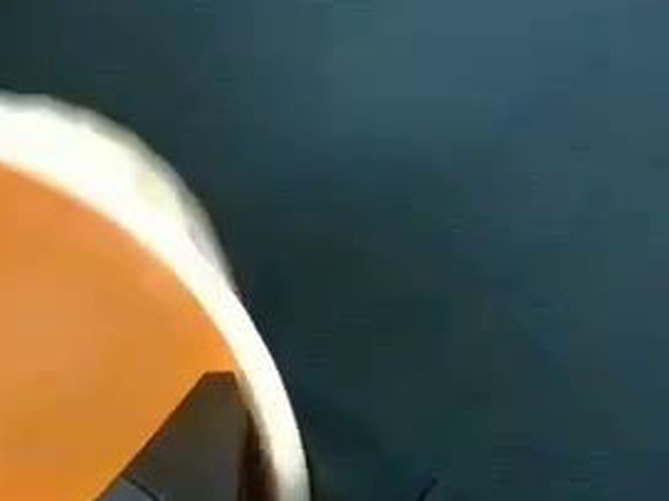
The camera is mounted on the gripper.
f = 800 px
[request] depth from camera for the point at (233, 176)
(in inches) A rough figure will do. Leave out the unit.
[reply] 7
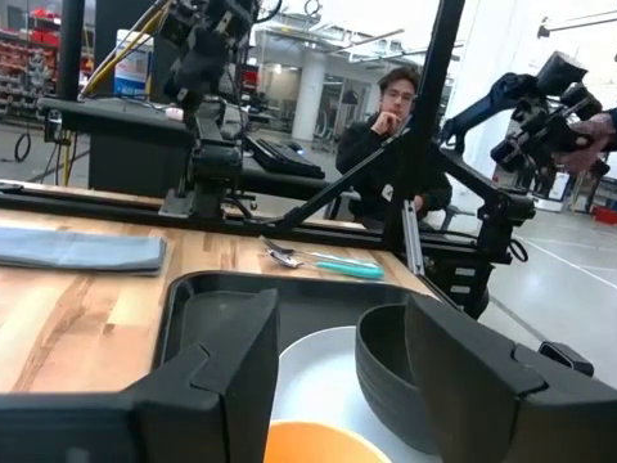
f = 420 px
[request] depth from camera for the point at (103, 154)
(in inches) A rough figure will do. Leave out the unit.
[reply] 57
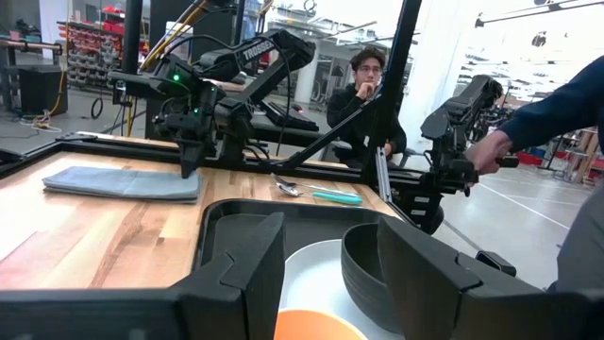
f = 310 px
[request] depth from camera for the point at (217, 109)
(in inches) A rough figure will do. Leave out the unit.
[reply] 27
